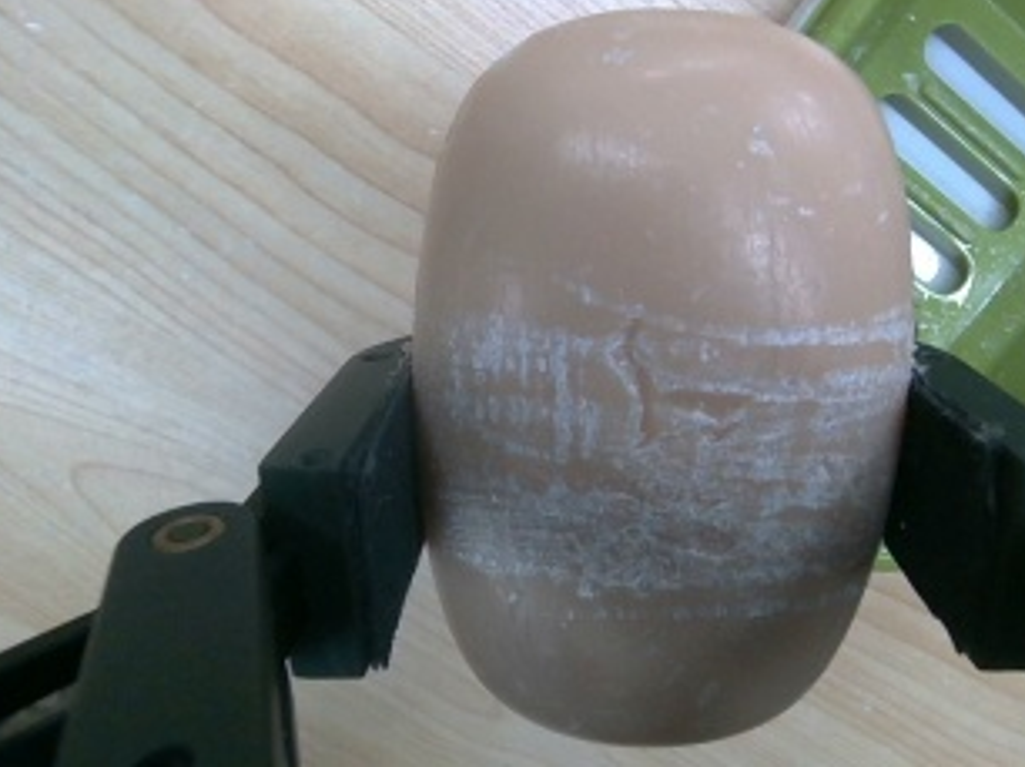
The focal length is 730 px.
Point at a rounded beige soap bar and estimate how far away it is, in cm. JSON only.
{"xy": [661, 323], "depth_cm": 6.8}
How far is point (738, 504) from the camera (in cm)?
7.3
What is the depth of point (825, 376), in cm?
7.2
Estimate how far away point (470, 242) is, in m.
0.07
